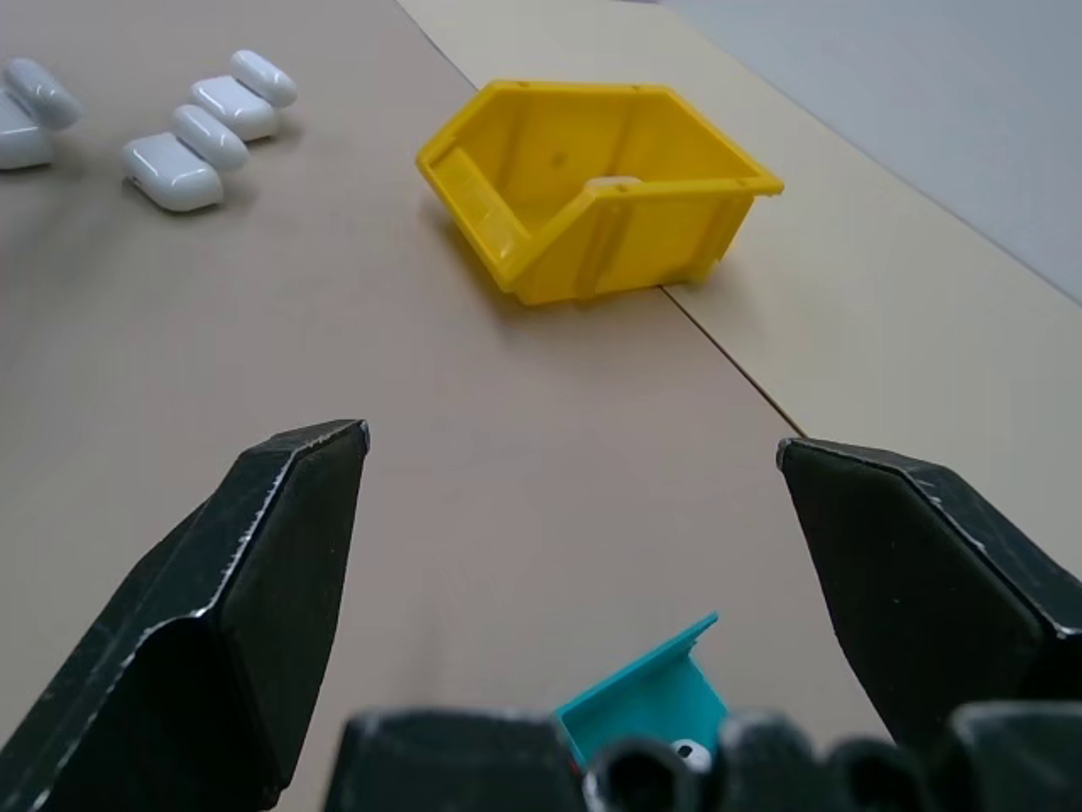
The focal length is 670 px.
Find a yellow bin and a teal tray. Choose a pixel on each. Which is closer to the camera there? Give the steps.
Yellow bin: at (592, 203), depth ≈ 30.1 cm
Teal tray: at (651, 701), depth ≈ 21.3 cm
Comparison: 21.3 < 30.1
Closer to the camera: teal tray
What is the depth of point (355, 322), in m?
0.30
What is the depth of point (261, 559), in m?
0.06
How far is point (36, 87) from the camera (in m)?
0.31
